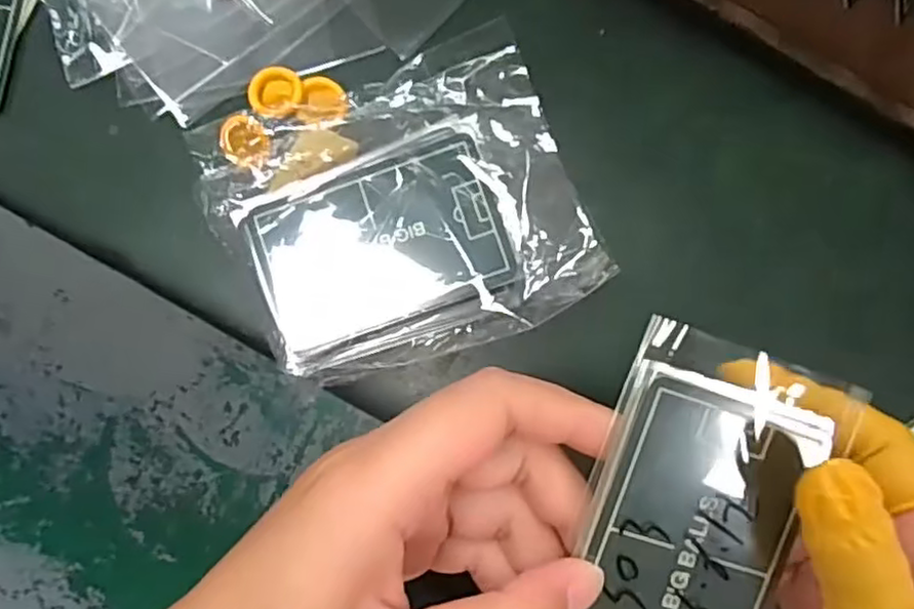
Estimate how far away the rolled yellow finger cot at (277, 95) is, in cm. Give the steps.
Opposite edges: (246, 92), (302, 92)
Actual span ≈ 2.1 cm
Span in the image = 302 - 246 = 56 px
Focal length ≈ 690 px
Distance = focal length * actual span / span in the image = 690 * 2.1 / 56 = 25.9 cm
